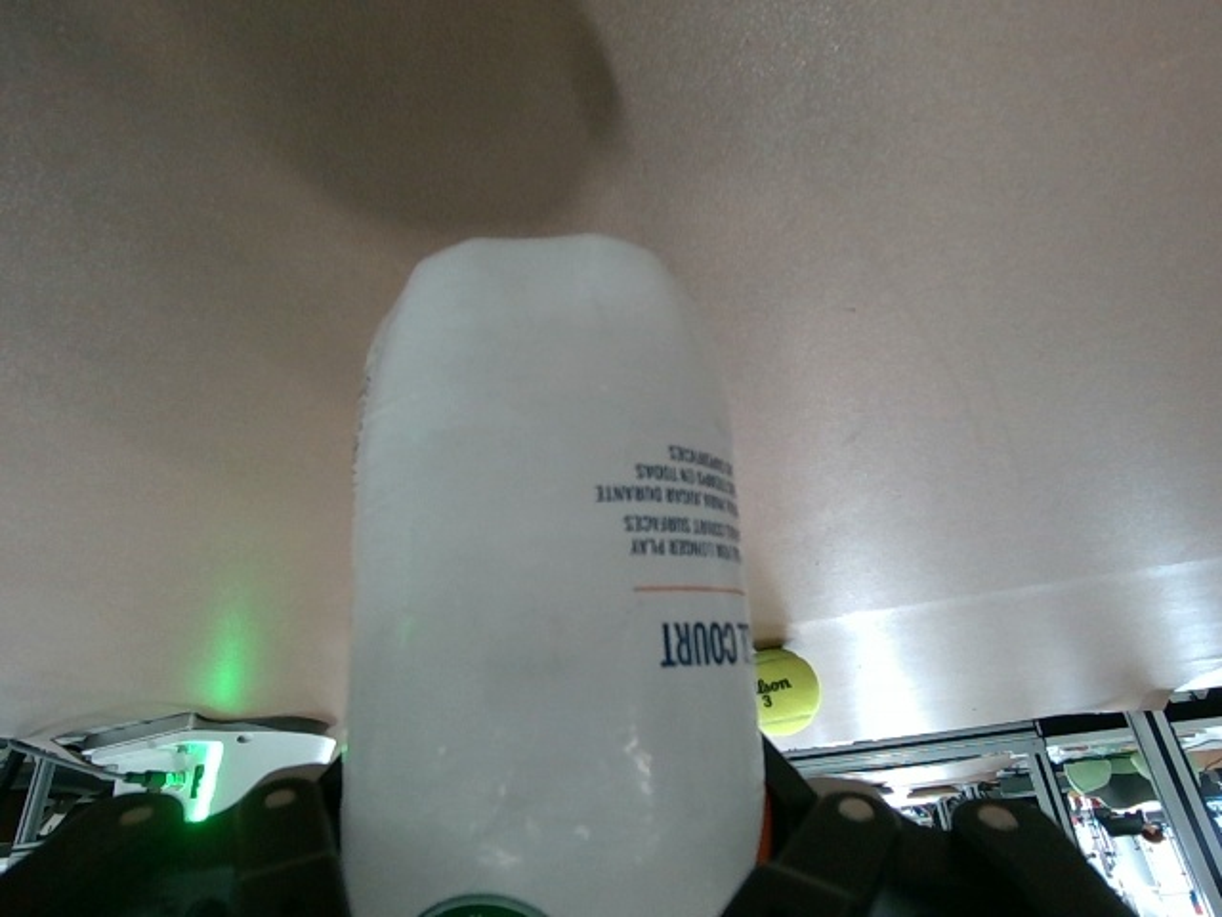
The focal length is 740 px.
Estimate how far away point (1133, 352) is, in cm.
26.0
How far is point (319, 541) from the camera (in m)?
0.341
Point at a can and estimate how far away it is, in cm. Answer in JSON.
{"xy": [545, 612], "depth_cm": 10.4}
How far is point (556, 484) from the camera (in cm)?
10.9
